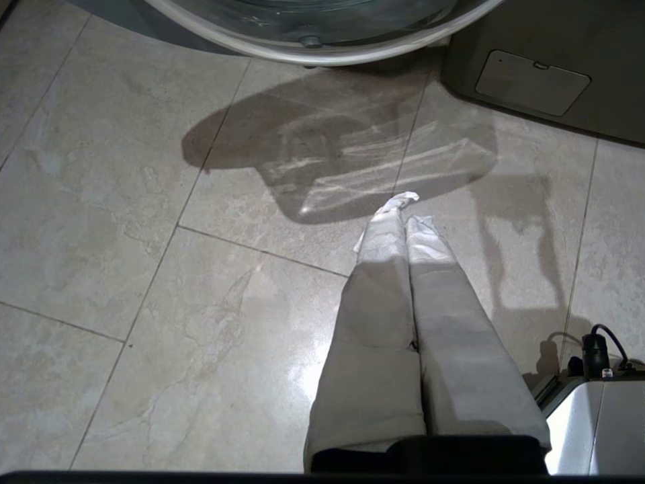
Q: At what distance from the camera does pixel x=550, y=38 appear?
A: about 59.6 cm
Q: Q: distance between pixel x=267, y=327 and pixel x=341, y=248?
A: about 17.7 cm
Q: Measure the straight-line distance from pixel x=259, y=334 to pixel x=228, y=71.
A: about 49.5 cm
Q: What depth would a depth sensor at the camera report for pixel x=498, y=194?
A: about 74.4 cm
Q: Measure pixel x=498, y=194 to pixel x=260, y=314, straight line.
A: about 45.6 cm
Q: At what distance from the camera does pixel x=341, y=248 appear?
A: about 73.5 cm
